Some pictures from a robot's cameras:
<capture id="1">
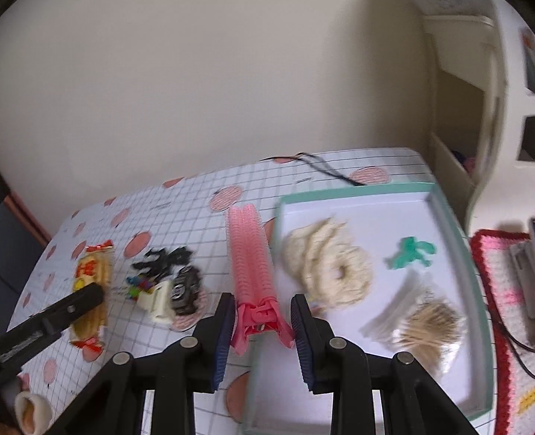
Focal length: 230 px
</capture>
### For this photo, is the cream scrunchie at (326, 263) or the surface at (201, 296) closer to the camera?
Closer: the cream scrunchie at (326, 263)

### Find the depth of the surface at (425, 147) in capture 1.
About 437 mm.

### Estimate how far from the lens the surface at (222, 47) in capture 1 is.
Somewhere near 371 mm.

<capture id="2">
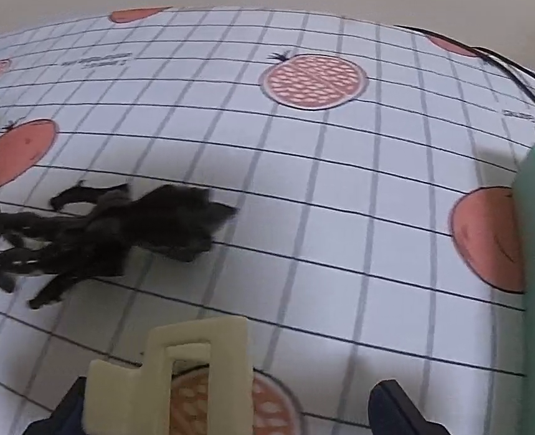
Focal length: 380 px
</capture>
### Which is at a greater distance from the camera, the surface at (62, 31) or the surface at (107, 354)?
The surface at (62, 31) is the more distant one.

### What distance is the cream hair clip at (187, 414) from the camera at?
It's 115 mm away.

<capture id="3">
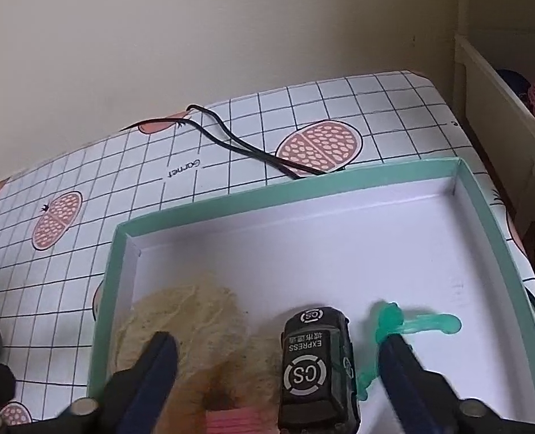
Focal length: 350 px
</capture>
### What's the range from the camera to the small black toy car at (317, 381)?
Somewhere near 122 mm.

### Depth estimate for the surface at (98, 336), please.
About 180 mm from the camera.

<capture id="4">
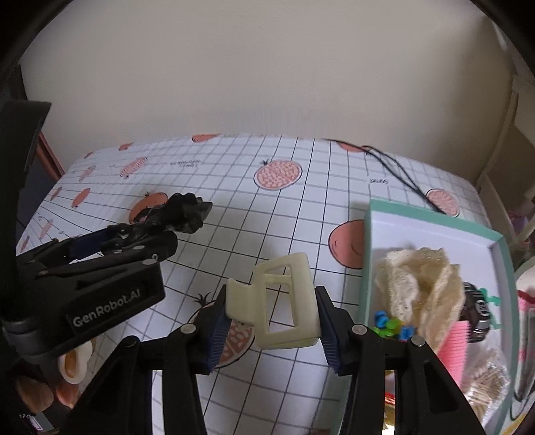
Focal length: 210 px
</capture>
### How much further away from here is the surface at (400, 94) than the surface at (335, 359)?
Close to 185 mm.

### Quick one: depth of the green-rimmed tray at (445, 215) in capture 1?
The green-rimmed tray at (445, 215) in capture 1 sits about 227 mm away.

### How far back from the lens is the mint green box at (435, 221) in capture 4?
Maybe 183 mm.

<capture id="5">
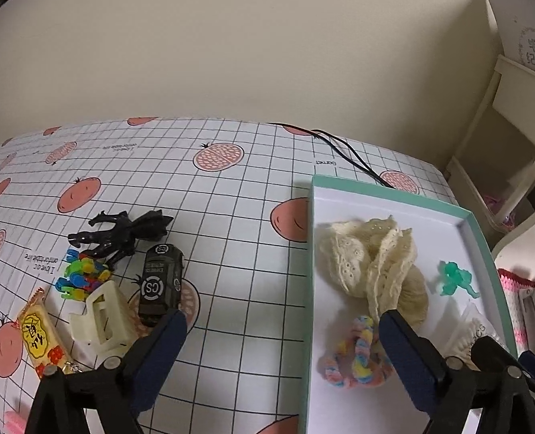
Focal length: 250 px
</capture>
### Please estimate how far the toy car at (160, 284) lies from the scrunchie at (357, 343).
About 143 mm apart.

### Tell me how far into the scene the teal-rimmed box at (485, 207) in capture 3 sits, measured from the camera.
166 mm or so.

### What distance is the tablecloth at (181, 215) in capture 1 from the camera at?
Estimated at 421 mm.

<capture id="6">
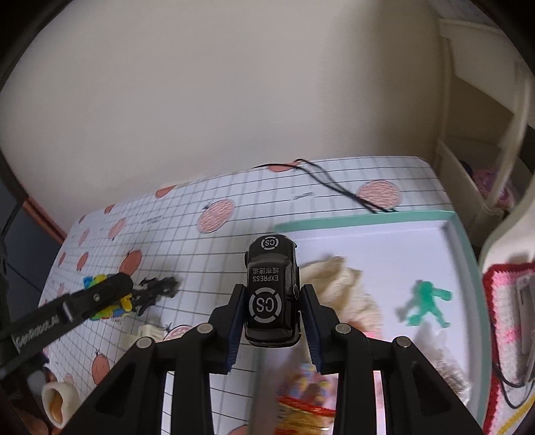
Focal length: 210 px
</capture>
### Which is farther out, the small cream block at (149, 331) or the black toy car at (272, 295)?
The small cream block is the farther one.

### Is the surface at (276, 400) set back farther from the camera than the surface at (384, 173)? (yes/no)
no

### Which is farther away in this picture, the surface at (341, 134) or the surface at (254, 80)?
Probably the surface at (341, 134).

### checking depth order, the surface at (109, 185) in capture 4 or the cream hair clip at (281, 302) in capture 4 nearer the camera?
The cream hair clip at (281, 302) in capture 4, by the look of it.

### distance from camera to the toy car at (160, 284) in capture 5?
Roughly 160 mm.

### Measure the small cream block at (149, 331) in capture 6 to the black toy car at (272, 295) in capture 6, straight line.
193 mm or so.

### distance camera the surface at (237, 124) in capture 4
Somewhere near 414 mm.

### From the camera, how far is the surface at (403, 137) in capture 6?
332 mm or so.

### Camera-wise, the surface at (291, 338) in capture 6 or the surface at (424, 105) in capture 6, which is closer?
the surface at (291, 338) in capture 6

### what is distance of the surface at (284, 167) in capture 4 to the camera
Somewhere near 285 mm.

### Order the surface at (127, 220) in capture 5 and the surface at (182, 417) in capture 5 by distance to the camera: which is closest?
It looks like the surface at (182, 417) in capture 5 is nearer.

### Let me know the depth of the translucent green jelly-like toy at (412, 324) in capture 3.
It's 151 mm away.

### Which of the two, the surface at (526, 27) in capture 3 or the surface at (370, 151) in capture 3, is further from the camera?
I'd go with the surface at (526, 27) in capture 3.

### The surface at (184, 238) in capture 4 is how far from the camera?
It's roughly 227 mm from the lens.

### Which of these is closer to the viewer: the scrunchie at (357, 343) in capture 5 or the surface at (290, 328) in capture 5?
I'd say the scrunchie at (357, 343) in capture 5.

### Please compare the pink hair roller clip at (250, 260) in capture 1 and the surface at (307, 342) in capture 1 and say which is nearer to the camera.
Going with the surface at (307, 342) in capture 1.

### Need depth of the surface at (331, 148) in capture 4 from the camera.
Looks like 309 mm.

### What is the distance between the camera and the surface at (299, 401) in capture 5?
Looks like 135 mm.

